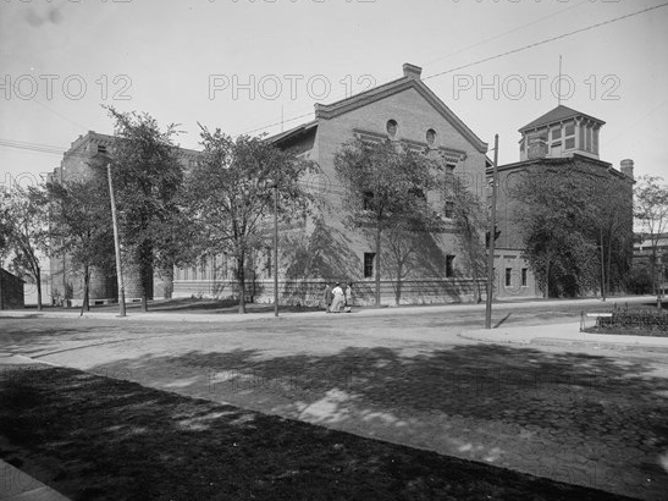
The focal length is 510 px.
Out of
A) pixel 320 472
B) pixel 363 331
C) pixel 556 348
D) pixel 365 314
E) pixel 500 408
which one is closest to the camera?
pixel 320 472

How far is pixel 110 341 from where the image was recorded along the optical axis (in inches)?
593

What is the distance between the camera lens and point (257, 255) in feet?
112

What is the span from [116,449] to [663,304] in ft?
118

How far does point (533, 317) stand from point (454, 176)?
649 inches

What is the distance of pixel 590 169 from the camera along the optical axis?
47.3m

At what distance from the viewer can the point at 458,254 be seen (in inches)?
1535

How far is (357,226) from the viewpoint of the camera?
106 feet

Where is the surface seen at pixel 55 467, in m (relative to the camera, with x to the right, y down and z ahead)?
(-2.59, 2.01, 4.70)

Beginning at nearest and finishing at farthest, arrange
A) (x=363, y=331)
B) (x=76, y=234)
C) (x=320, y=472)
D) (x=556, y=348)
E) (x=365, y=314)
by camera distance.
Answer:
1. (x=320, y=472)
2. (x=556, y=348)
3. (x=363, y=331)
4. (x=365, y=314)
5. (x=76, y=234)

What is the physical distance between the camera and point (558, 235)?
4201cm

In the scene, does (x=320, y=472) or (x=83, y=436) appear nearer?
(x=320, y=472)

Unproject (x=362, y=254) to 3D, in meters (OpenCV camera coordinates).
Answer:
(1.84, 0.28, 33.34)

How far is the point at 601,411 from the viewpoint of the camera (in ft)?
22.2

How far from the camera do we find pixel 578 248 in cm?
4204

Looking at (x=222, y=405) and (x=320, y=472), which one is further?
(x=222, y=405)

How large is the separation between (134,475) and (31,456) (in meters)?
1.38

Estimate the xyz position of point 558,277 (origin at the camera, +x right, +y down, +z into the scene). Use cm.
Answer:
(2024, 247, 4591)

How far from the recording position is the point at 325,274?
3147cm

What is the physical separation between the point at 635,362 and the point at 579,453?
7238 mm

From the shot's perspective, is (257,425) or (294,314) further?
(294,314)

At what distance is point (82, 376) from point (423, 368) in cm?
641

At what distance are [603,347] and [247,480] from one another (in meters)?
12.0
